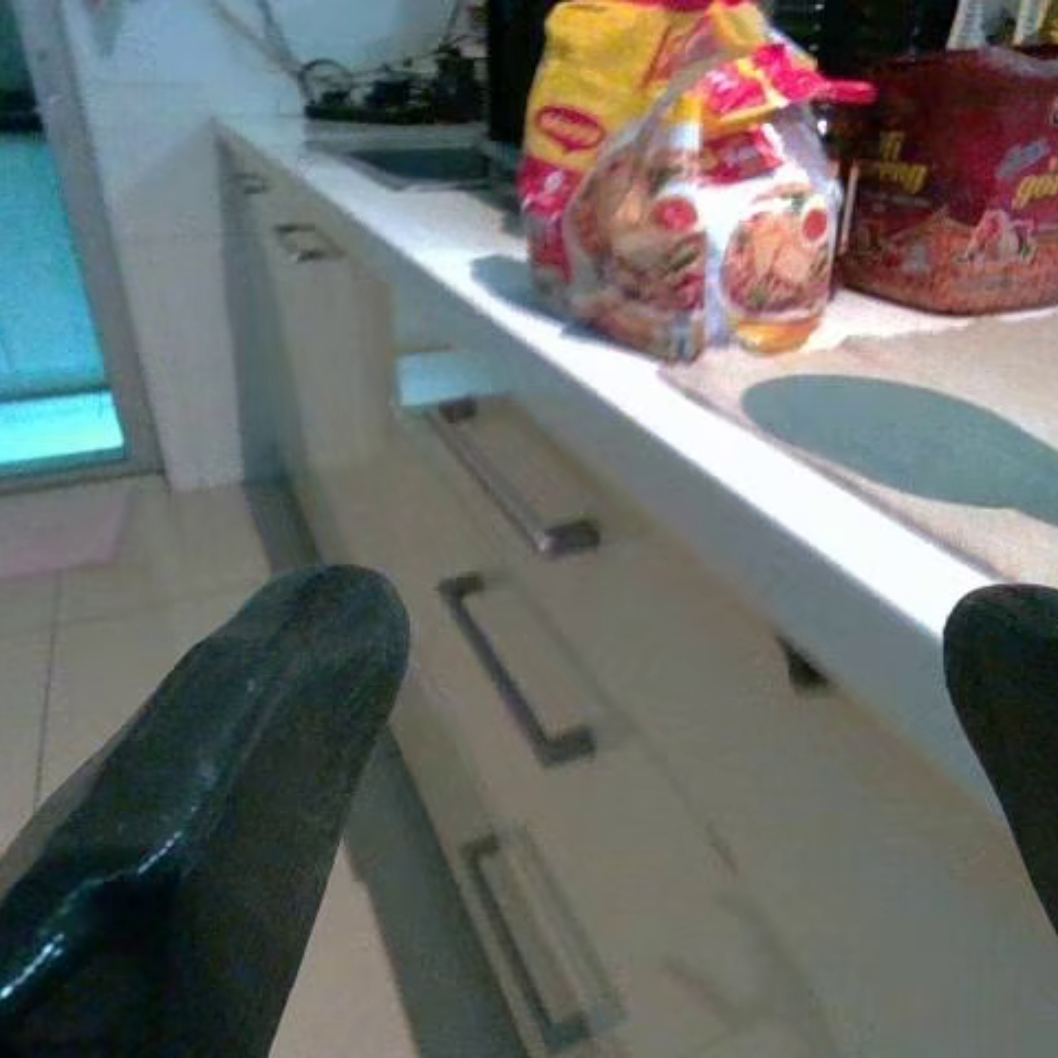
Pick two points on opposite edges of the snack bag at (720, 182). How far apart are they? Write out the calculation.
True span ~ 14.9 cm
Endpoints: (526, 144), (839, 206)
Span in pixels = sqrt((839 - 526)**2 + (206 - 144)**2) = 319 px
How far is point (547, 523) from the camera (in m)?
0.432
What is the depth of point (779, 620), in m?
0.269
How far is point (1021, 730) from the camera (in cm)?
8.8
